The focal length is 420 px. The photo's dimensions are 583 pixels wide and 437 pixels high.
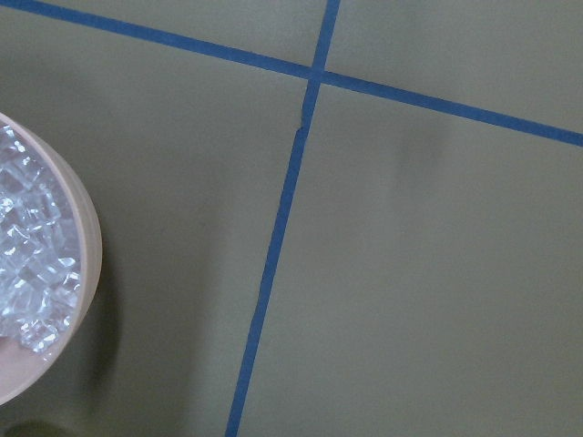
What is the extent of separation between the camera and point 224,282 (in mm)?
351

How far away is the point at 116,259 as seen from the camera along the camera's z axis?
1.138 ft

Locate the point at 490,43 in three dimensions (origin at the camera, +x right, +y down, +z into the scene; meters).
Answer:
(0.161, -0.142, 0.342)

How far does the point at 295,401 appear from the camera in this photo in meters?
0.36

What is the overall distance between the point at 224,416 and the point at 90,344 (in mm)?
128

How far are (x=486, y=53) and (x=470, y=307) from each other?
0.692 ft

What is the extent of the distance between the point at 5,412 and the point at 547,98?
52.4 cm

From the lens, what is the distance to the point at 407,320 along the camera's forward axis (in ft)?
1.17

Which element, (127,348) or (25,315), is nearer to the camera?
(25,315)

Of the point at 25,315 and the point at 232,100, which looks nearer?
the point at 25,315

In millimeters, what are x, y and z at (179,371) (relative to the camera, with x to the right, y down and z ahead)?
(-95, 131, 355)

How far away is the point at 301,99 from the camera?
341 mm

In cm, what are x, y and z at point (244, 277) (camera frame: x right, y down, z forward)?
(-4.0, 5.0, 35.1)

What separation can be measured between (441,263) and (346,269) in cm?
8.0

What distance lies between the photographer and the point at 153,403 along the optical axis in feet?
1.17

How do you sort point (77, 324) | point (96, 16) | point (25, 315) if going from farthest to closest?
point (96, 16) > point (25, 315) > point (77, 324)

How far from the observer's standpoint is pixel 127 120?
33.9cm

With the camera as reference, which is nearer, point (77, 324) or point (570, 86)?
point (77, 324)

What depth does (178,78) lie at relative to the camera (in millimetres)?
338

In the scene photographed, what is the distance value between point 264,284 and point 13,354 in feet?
0.63

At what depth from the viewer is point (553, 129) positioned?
348 mm

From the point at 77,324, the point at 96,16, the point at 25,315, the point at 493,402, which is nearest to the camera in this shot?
the point at 77,324

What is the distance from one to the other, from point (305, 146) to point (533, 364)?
0.891ft
